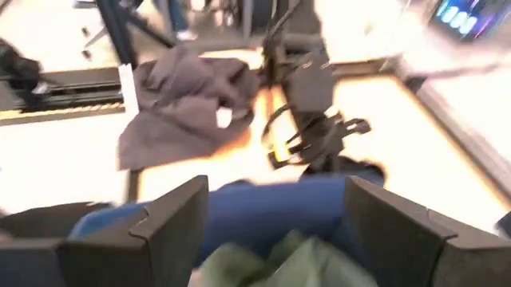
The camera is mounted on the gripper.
(1) Depth from the camera, the grey cloth near column 187, row 84 as reference: is the green cloth near column 306, row 263 closer or farther?
Solution: Closer.
(2) In the wrist camera image, does the green cloth near column 306, row 263 need to be moved right or left to be at the grey cloth near column 187, row 84?
Solution: Left.
(3) In the image, to move the grey cloth near column 187, row 84 to the green cloth near column 306, row 263, is the direction down or up?
Solution: Down.
(4) Does the grey cloth near column 187, row 84 measure narrower than 11 cm?
Solution: No.
